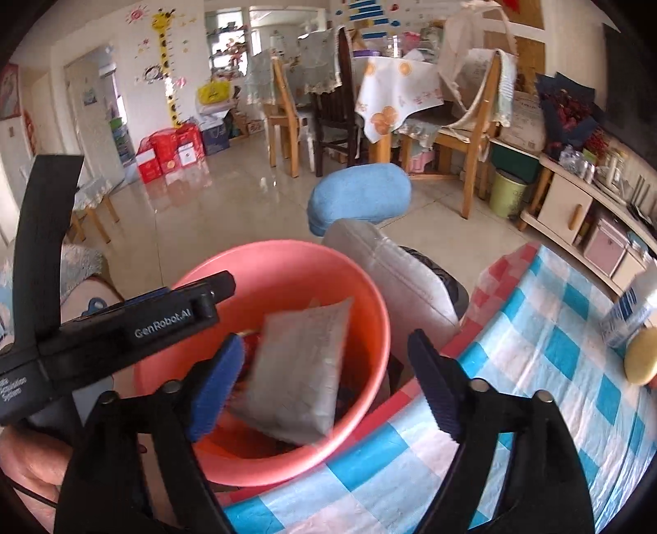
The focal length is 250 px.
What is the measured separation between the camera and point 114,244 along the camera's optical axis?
131.2 centimetres

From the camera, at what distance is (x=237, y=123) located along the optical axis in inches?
105.38

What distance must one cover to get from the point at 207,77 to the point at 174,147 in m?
0.987

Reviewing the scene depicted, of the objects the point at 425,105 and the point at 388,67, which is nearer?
the point at 388,67

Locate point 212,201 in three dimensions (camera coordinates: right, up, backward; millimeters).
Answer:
(-745, 443, -1518)

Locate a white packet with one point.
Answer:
(300, 370)

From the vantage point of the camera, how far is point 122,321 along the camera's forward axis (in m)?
0.069

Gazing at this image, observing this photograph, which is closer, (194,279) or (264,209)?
(194,279)

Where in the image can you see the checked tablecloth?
(546, 370)

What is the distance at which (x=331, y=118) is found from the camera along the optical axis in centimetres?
123.3

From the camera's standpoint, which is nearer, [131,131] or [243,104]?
[131,131]

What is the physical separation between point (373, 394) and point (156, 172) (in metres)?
2.910

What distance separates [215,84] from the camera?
6.851 feet

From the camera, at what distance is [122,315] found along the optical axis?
0.069m

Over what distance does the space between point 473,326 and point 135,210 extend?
2306 millimetres

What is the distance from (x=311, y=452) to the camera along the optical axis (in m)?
0.111

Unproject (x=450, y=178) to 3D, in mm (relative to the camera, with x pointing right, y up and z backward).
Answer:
(883, 627, -1526)

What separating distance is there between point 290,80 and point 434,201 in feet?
3.983

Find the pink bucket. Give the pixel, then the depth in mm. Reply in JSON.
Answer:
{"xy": [288, 263], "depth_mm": 263}

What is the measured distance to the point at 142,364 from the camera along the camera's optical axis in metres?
0.154
